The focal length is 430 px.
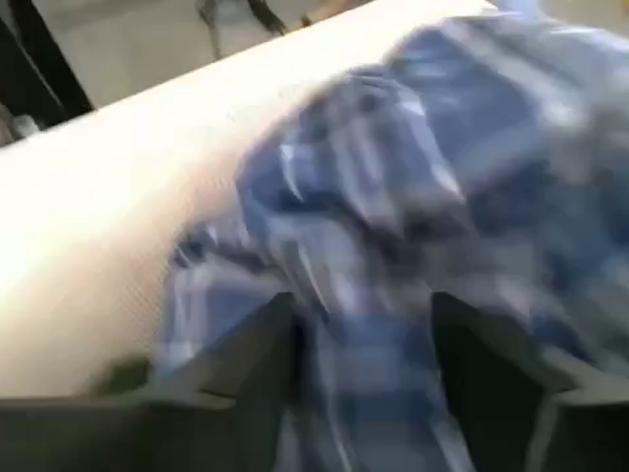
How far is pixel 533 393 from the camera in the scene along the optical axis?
2.44 inches

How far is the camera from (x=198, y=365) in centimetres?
6.7

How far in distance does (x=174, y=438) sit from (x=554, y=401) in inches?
1.95

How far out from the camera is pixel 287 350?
0.091m

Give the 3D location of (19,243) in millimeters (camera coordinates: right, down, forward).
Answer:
(-139, 3, 200)

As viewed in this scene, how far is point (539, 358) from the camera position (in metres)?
0.068

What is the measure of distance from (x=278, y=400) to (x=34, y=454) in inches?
2.18

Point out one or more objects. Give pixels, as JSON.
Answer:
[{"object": "plaid cloth", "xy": [492, 156]}, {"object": "plaid shirt", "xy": [358, 262]}]

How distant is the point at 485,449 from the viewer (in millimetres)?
77

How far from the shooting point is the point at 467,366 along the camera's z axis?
0.083 m

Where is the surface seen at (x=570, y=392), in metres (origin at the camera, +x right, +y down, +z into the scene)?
(0.036, 0.022, 0.058)

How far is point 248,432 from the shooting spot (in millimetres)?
65

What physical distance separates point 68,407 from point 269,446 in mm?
54

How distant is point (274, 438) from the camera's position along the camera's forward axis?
0.083 m
